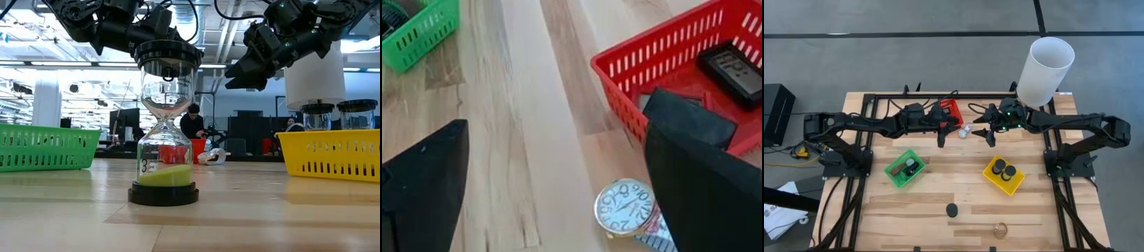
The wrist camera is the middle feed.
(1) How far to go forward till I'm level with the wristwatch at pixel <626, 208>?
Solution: 10.3 cm
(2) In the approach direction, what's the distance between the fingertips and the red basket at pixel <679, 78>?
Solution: 21.5 cm
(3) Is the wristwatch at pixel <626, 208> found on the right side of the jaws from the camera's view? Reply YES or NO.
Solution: YES
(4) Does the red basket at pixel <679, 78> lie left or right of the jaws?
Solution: right
